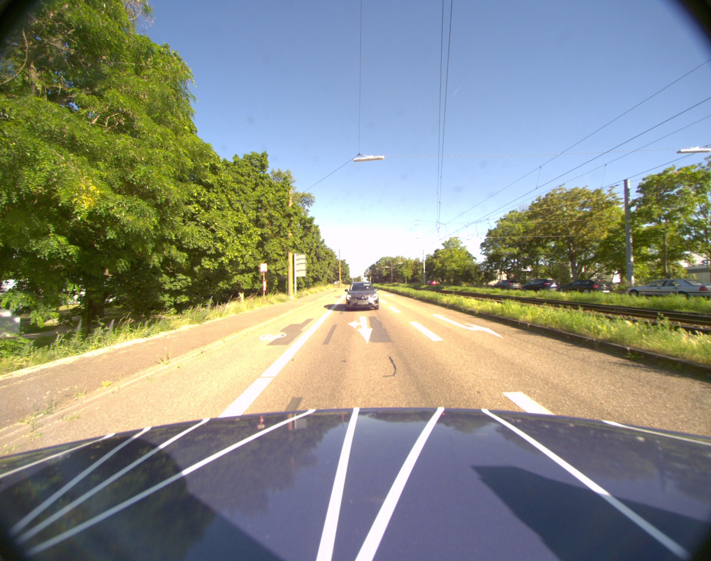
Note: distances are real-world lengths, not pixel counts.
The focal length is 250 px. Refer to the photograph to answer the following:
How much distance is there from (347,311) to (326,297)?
49.7ft

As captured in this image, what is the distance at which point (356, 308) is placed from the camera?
15.4 metres

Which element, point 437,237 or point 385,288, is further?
point 385,288

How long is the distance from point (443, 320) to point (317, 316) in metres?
6.18

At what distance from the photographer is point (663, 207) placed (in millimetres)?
20455

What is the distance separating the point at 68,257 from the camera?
187 inches

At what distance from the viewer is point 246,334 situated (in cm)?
834

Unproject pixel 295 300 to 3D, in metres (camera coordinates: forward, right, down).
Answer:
(23.10, -5.65, 1.64)

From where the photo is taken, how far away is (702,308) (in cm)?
976

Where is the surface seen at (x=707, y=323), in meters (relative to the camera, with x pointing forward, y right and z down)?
(8.55, 11.98, 1.36)

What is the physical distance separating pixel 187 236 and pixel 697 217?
131 ft

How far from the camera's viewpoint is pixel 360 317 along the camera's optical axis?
11.8 meters

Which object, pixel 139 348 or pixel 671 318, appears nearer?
pixel 139 348

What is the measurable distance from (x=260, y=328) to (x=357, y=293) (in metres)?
6.14

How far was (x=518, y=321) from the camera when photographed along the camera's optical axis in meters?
7.95

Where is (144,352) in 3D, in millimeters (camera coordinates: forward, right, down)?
(6328, -5391, 1764)

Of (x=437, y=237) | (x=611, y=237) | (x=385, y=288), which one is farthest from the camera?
(x=385, y=288)

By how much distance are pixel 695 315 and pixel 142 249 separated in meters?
18.2

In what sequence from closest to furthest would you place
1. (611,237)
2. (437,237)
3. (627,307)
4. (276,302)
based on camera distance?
(627,307) < (276,302) < (437,237) < (611,237)

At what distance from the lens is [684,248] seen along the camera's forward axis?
25.3 meters

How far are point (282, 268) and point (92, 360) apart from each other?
54.7 feet

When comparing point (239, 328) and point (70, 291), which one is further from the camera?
point (239, 328)

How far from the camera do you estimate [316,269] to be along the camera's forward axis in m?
43.3
